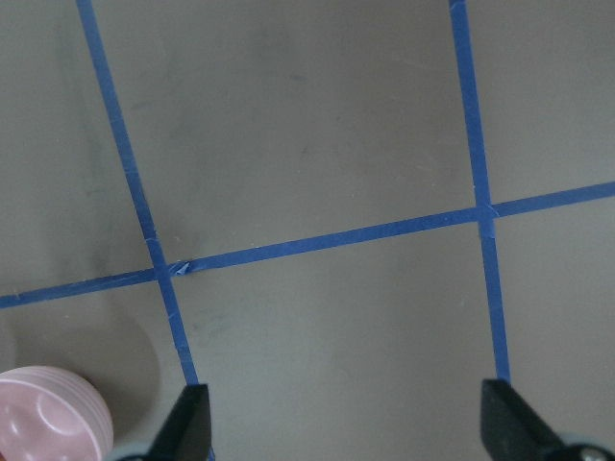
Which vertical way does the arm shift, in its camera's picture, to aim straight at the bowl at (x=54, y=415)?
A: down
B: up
A
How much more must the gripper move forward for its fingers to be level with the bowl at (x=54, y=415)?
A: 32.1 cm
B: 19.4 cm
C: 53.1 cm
B
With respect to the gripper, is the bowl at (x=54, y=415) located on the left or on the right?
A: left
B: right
A
